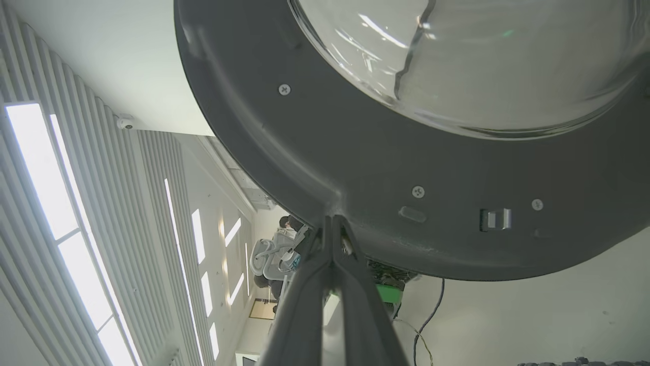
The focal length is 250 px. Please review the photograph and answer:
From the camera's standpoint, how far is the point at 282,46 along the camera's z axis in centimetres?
16.2

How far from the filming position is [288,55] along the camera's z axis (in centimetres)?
16.2
